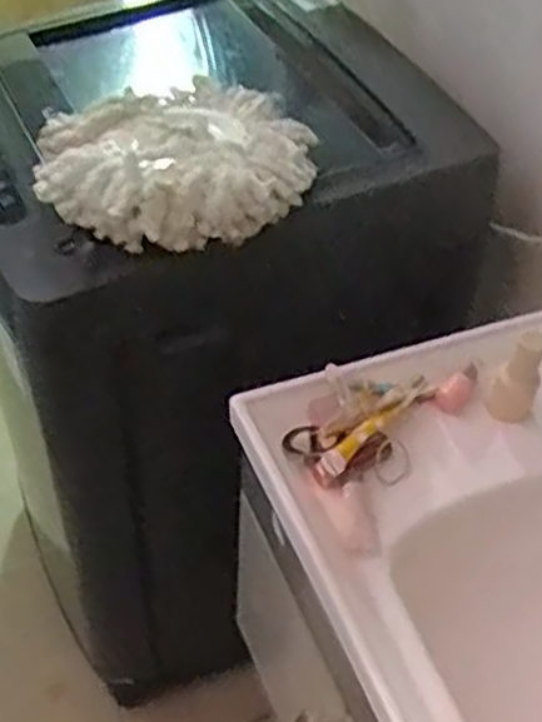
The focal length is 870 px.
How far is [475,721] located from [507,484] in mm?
213

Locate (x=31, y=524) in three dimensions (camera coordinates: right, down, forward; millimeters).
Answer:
(-430, 296, 1560)

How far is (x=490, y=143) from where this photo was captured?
37.09 inches

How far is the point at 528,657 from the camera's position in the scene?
0.763 m

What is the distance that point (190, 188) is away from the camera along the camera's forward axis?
80.2cm

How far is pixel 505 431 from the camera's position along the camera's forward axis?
80.8 centimetres

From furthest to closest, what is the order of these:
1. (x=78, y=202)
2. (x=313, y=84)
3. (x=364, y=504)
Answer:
(x=313, y=84), (x=78, y=202), (x=364, y=504)

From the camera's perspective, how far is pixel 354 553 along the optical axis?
0.695 metres

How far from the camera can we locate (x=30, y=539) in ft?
5.059

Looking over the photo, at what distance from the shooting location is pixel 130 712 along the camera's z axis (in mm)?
1374

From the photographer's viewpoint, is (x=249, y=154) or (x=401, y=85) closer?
(x=249, y=154)

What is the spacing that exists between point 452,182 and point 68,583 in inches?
37.21

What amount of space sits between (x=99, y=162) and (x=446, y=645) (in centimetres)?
55.2

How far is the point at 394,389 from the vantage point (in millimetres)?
783

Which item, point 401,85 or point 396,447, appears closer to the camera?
point 396,447

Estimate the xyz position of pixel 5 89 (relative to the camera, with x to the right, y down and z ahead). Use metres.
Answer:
(-0.380, -0.389, 1.276)

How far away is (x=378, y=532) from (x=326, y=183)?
36.5 centimetres

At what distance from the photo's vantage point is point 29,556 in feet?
5.046

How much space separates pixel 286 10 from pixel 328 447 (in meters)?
0.882

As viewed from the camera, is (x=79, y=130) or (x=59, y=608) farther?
(x=59, y=608)

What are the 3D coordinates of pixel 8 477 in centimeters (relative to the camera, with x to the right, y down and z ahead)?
(-48.6, 21.7, 161.0)

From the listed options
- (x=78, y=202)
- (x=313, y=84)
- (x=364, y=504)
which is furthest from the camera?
(x=313, y=84)

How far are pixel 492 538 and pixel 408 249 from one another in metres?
0.372
